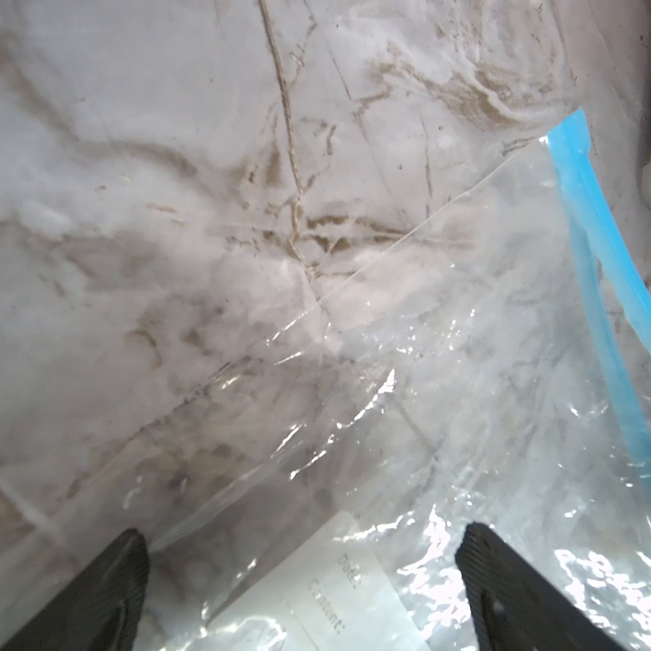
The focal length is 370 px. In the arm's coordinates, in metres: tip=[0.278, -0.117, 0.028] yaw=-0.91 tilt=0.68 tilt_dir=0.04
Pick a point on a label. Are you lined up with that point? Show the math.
Label: at (329, 587)
Going straight down, the gripper lands at: (269, 525)
Error right in the image ≈ 0.021 m
Error up in the image ≈ -0.022 m
Image right, in the arm's axes = (cos(yaw), sin(yaw)) = (cos(-0.91), sin(-0.91)) = (0.614, -0.790)
Image up, in the arm's axes = (-sin(yaw), cos(yaw)) = (0.790, 0.614)
Move = error right × image right + error up × image up = 0.021 × (0.614, -0.790) + (-0.022) × (0.790, 0.614) = (-0.004, -0.030) m
New position = tip + move = (0.278, -0.117) + (-0.004, -0.030) = (0.274, -0.147) m
Distance to move = √((-0.004)² + (-0.030)²) = 0.030 m
Lined up (within 0.02 m)? 0.030 ≥ 0.02, so no
